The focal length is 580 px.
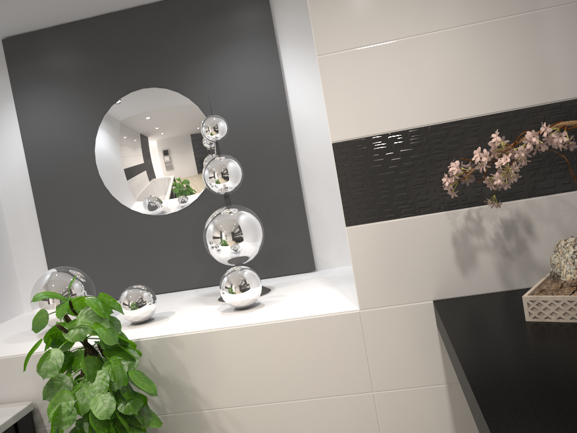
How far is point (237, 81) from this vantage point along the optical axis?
2741mm

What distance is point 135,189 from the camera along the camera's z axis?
283cm

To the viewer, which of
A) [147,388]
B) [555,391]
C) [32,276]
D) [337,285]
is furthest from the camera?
[32,276]

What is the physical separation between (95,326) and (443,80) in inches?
51.7

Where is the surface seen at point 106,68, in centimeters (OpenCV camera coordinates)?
(-89, -72, 282)

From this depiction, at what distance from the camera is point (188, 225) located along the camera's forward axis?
2.84m

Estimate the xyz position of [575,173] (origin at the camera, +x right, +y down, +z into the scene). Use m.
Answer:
(0.88, -0.13, 1.80)

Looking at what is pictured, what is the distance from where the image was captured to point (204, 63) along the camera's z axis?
2753 mm

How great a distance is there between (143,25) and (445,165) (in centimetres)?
169

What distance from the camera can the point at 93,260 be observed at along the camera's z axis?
293 centimetres

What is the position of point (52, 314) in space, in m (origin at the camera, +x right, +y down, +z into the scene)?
(-0.95, 0.40, 2.33)

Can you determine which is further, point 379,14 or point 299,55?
point 299,55

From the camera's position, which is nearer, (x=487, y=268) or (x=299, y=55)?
(x=487, y=268)

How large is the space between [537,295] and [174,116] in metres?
1.84

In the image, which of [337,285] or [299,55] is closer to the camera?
[337,285]

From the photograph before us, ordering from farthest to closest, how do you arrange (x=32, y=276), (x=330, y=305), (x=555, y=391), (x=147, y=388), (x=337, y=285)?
1. (x=32, y=276)
2. (x=337, y=285)
3. (x=330, y=305)
4. (x=147, y=388)
5. (x=555, y=391)

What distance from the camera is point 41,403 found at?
7.00ft

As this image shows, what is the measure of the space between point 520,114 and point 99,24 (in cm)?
201

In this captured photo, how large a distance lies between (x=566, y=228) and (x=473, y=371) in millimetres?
786

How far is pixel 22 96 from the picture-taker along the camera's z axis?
9.50 ft

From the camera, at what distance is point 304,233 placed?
9.08ft

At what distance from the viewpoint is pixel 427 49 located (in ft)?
5.99

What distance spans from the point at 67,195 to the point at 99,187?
176 millimetres
